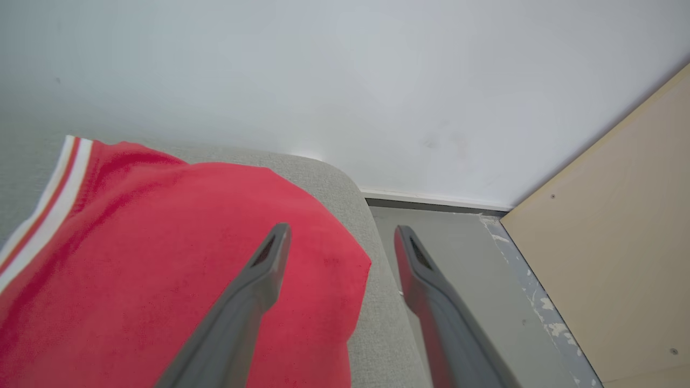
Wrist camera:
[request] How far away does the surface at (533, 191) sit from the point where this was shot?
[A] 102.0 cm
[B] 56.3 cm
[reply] [A]
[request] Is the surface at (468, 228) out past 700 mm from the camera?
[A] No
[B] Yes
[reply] [B]
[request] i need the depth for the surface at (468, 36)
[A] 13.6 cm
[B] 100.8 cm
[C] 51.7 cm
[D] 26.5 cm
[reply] [C]
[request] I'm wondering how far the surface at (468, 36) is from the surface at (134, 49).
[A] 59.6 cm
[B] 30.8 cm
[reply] [A]
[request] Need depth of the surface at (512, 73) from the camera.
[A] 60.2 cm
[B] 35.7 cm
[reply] [A]
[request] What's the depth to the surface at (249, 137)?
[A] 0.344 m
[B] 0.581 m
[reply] [B]
